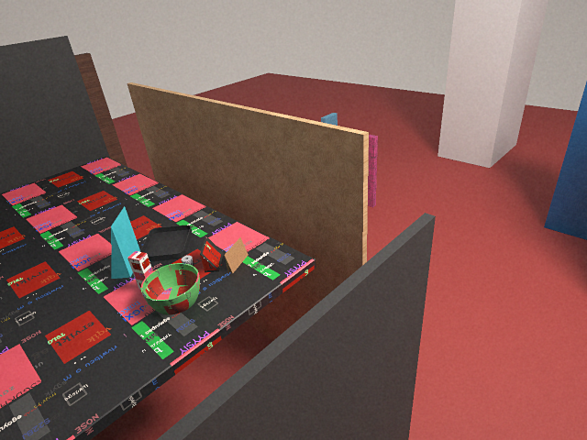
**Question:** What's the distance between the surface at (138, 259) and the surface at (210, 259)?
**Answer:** about 167 mm

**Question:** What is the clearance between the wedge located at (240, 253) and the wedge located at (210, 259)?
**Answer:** about 24 mm

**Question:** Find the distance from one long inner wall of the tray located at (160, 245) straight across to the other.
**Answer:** about 113 mm

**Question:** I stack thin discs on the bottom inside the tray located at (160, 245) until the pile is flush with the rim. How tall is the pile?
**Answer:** about 16 mm

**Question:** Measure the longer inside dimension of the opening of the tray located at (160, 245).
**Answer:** about 136 mm

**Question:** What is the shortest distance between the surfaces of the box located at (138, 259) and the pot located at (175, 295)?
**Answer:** about 15 mm

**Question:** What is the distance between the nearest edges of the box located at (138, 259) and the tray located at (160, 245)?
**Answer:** about 81 mm

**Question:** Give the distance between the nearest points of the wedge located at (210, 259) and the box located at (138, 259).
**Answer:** about 113 mm

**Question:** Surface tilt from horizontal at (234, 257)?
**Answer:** about 76°

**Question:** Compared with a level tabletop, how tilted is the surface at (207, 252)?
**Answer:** about 58°

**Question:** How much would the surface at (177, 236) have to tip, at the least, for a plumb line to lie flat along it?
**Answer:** about 90°

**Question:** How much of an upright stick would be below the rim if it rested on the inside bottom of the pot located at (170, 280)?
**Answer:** about 52 mm

